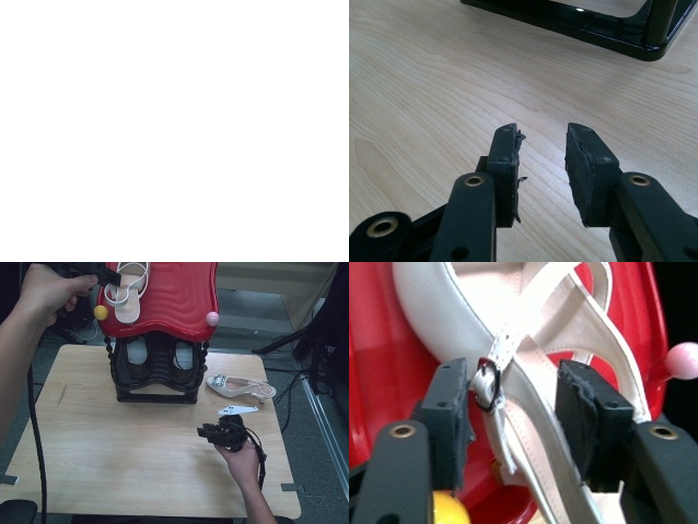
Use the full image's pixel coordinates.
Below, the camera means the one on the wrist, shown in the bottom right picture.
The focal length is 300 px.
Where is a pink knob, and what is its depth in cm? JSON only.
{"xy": [687, 360], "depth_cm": 24.8}
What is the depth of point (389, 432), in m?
0.071
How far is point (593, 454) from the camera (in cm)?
7.9
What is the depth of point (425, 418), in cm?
7.7
